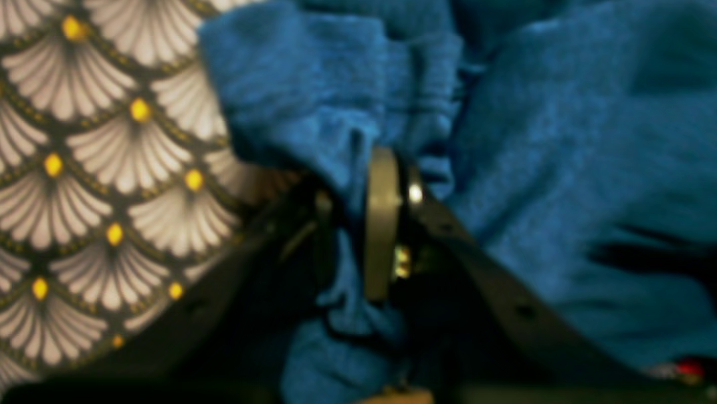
Which has the larger depth value, the spot at pixel column 438, row 217 or the spot at pixel column 119, row 61? Tell me briefly.
I'd go with the spot at pixel column 119, row 61.
How far away from the viewer does the spot at pixel column 148, row 278 sit (m)? Tell me briefly.
Around 0.128 m.
what depth is the spot at pixel column 209, row 80 at
In m, please. Tell me briefly.
It's 0.122 m away.
what is distance of the spot at pixel column 129, row 121 to the camera
In m, please. Tell me briefly.
0.119 m from the camera.
What is the depth value of the spot at pixel column 88, row 303 (m)? Tell me briefly.
0.125 m from the camera.
How far is the spot at pixel column 119, row 61 from the spot at pixel column 129, row 121 (m)? Tell me briefly.
My estimate is 0.019 m.
Please give distance of the spot at pixel column 177, row 239 from the spot at pixel column 148, row 278. In m, please. Tell me briefly.
roughly 0.017 m
